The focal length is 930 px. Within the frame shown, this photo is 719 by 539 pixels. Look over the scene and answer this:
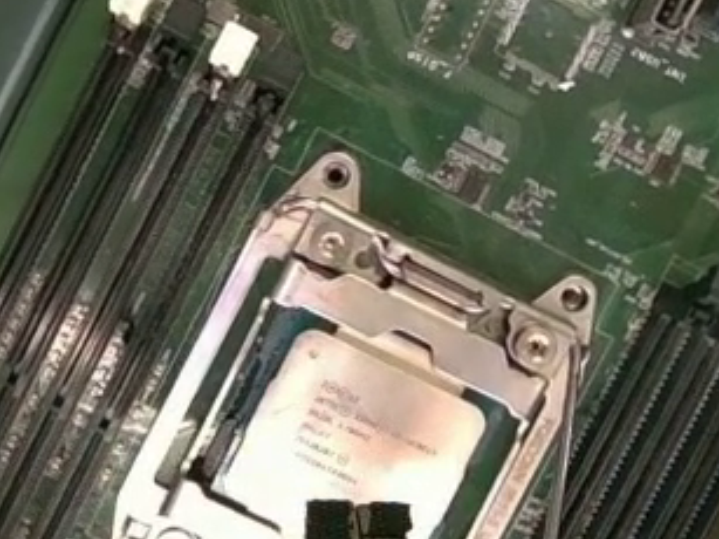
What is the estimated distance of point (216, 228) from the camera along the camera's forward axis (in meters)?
0.186

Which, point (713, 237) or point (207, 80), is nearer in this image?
point (207, 80)

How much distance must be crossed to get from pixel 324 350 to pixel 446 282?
0.028 meters

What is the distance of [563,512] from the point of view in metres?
0.200

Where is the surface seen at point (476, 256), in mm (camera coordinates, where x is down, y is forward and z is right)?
(-3, 195, 24)

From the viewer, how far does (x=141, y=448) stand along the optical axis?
0.192 meters

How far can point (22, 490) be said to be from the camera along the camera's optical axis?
189 millimetres

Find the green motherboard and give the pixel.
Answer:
[544, 33]

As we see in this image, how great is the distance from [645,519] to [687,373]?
3.3 cm

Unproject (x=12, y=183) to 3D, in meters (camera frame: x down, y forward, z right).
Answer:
(-0.017, 0.183, -0.070)

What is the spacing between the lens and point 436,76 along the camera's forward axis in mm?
189

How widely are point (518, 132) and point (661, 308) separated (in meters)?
0.047

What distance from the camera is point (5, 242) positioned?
0.604 feet

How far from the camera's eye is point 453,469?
0.192m

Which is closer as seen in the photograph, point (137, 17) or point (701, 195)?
point (137, 17)

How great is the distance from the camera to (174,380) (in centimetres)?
19.0

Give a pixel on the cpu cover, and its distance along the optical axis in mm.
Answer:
(432, 296), 189 mm

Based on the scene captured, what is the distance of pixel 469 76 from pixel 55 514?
0.407 feet
